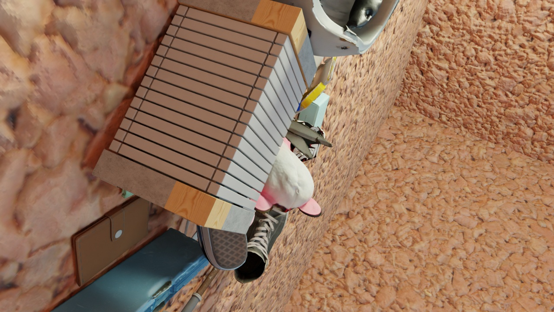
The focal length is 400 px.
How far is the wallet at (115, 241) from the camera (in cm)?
52.7
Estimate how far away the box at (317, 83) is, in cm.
87.5
